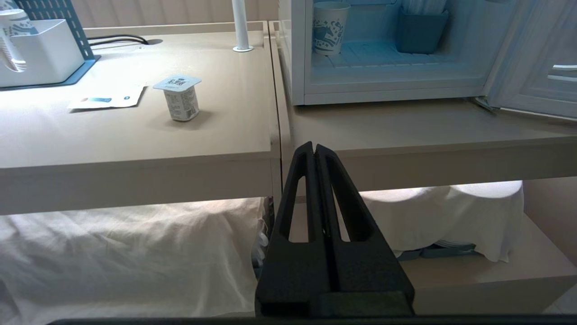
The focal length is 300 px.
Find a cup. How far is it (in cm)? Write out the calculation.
Pixel: (178, 97)
Edges: (176, 75), (176, 121)
Size in pixels = 121 − 75 = 46 px
Physical size ≈ 7.9 cm
Distance = focal length × physical size / size in pixels = 300 × 7.9 / 46 = 51.5 cm
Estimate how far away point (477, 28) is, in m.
0.528
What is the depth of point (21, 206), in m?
0.482
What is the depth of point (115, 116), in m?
0.538
